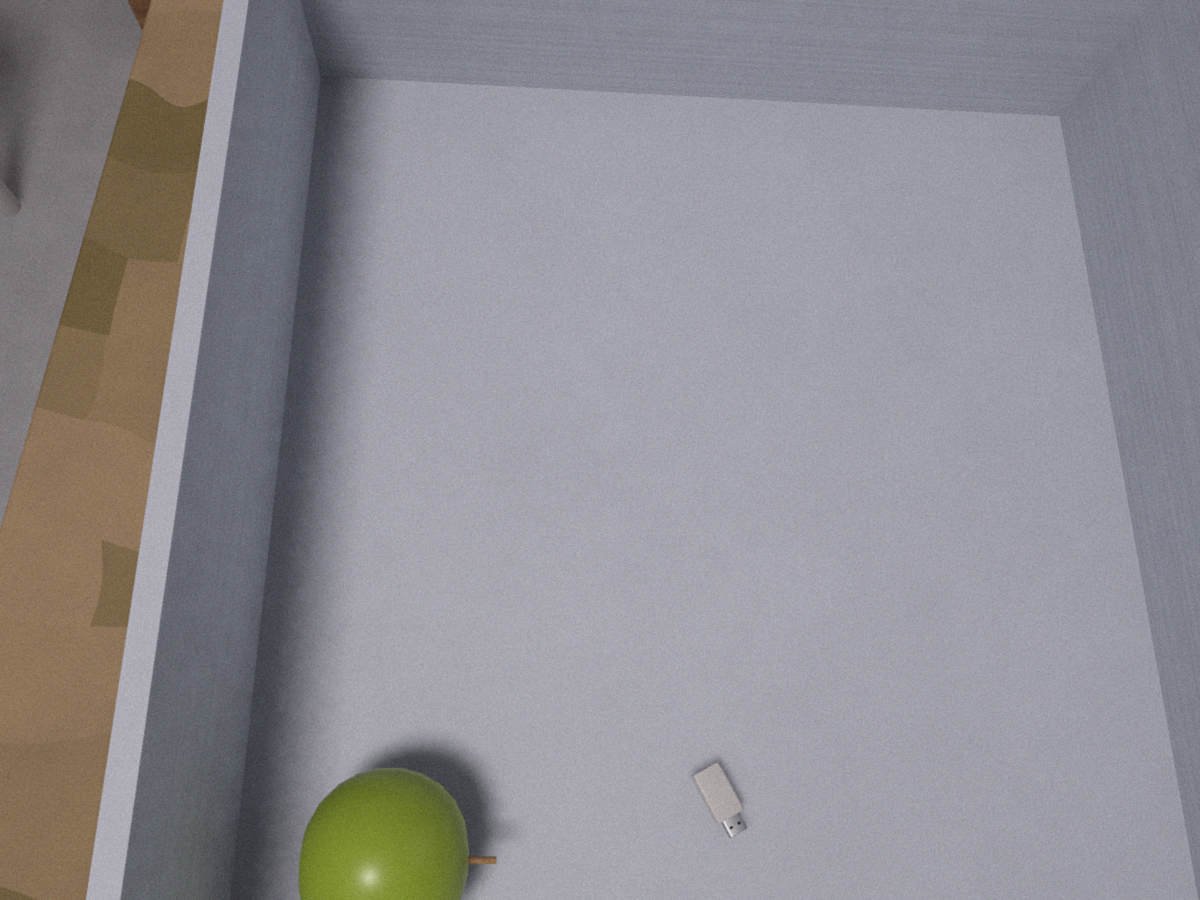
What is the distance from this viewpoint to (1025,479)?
462 millimetres

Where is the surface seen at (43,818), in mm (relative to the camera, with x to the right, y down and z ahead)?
(-213, 141, 386)

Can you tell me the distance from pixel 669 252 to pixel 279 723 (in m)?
0.273

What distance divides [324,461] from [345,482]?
1.3cm

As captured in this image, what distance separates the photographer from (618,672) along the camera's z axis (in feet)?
1.374

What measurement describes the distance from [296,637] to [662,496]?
165mm

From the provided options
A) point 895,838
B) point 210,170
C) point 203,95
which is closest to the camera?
point 210,170

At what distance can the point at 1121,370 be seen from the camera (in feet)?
1.543

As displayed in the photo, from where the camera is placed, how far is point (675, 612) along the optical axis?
429mm

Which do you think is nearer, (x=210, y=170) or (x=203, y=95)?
(x=210, y=170)

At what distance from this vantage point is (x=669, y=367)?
46.6cm

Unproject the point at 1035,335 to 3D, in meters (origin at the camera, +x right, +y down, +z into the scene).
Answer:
(0.210, -0.055, 0.487)

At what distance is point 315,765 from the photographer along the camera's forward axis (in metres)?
0.397

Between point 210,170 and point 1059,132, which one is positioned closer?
point 210,170

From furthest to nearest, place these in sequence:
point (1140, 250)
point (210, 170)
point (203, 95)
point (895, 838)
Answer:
point (203, 95)
point (1140, 250)
point (895, 838)
point (210, 170)

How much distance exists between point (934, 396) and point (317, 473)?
11.14 inches

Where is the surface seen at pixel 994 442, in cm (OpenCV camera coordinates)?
(18.2, -0.3, 46.7)

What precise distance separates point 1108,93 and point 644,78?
22.4 cm

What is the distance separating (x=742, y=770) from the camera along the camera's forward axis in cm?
41.0

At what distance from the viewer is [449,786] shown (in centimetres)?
39.9

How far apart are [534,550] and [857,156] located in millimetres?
262

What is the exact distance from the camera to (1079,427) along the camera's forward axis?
0.473 meters

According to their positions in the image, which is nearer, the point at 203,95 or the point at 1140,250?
the point at 1140,250
